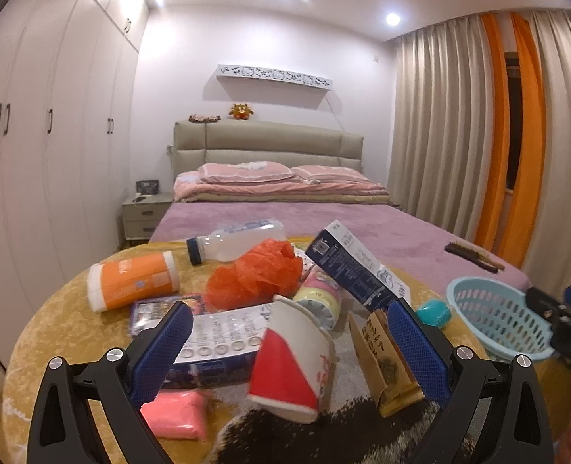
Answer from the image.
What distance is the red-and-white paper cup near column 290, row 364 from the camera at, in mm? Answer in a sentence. Looking through the camera, the red-and-white paper cup near column 290, row 364 is about 139 millimeters away.
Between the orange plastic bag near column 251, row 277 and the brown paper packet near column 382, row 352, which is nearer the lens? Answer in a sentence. Measured from the camera, the closer of the brown paper packet near column 382, row 352 and the orange plastic bag near column 251, row 277 is the brown paper packet.
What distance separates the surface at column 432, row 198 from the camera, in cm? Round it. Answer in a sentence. From where the picture was taken, the surface at column 432, row 198 is about 206 centimeters away.
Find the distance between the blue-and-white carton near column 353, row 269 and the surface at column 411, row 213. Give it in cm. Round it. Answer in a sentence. The surface at column 411, row 213 lies at a distance from the blue-and-white carton near column 353, row 269 of about 244 centimeters.
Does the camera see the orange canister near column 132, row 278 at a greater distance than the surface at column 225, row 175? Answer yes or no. No
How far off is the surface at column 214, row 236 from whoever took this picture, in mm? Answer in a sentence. The surface at column 214, row 236 lies at roughly 367 millimeters from the camera.
